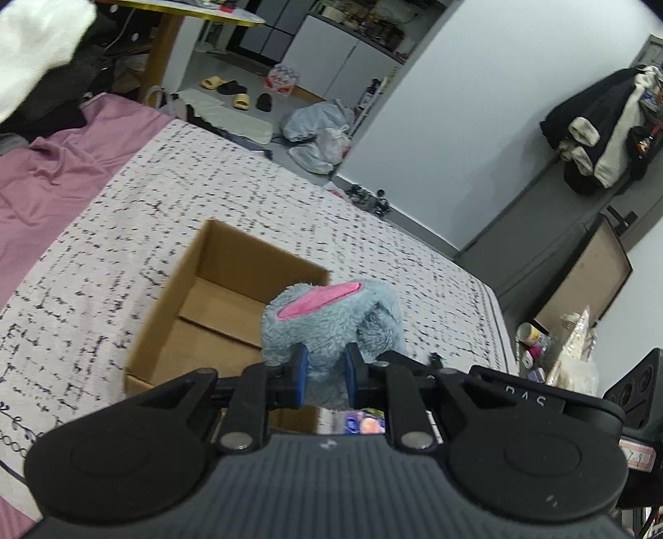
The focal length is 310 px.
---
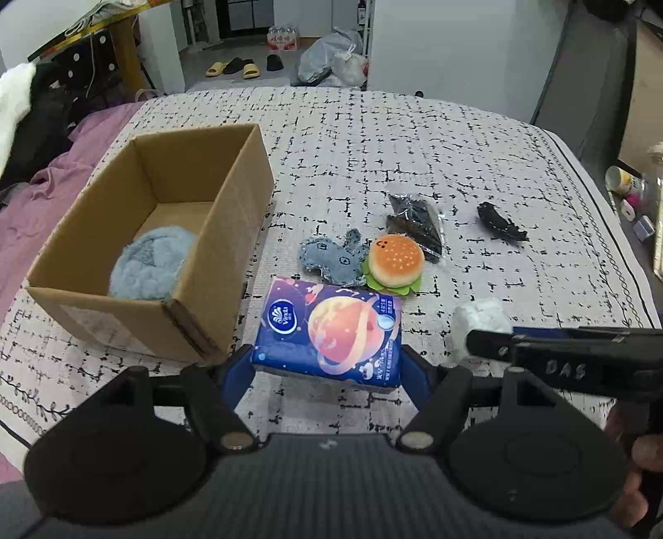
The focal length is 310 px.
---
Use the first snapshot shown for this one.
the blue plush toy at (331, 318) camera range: 0.138 metres
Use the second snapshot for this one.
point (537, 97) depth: 1.110 metres
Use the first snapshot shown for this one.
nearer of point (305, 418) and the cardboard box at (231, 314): point (305, 418)
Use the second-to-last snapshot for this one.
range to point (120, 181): 0.403 metres
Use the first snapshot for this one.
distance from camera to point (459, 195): 1.559 metres
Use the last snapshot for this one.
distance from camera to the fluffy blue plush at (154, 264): 0.197 metres
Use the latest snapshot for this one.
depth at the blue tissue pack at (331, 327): 0.142 metres
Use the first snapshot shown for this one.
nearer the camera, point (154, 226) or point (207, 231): point (207, 231)
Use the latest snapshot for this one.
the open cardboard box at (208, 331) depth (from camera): 0.171 metres
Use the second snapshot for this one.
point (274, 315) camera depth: 0.144 metres
